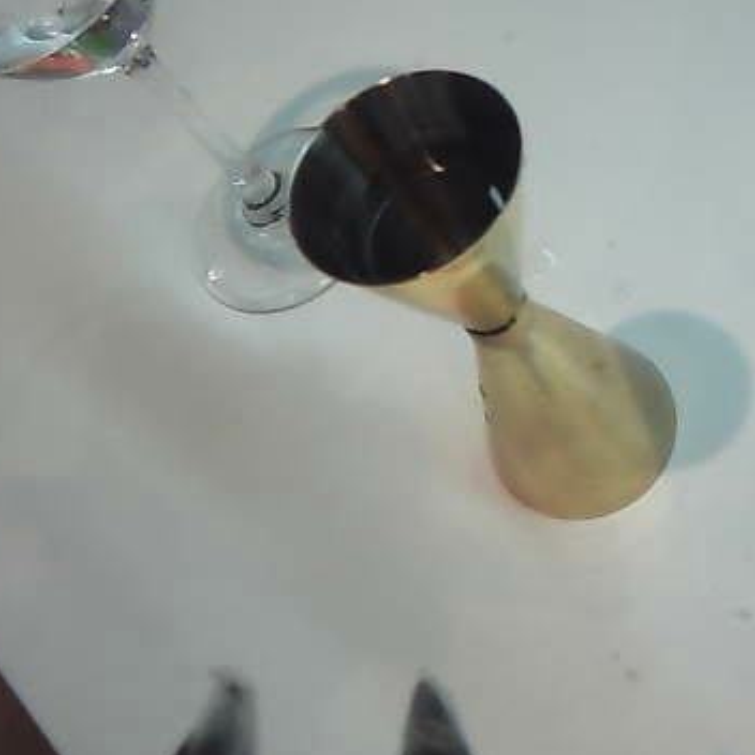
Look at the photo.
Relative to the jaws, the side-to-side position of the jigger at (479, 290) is 16 mm to the right.
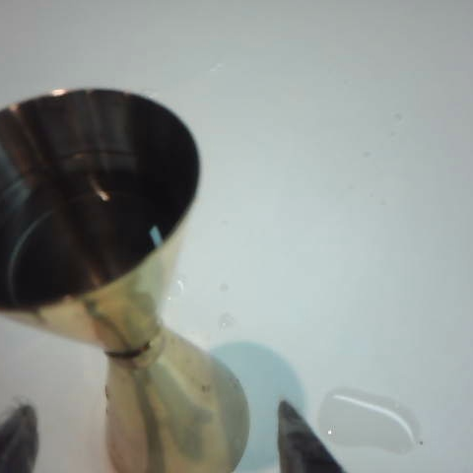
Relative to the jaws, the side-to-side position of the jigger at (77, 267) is 15 mm to the left.
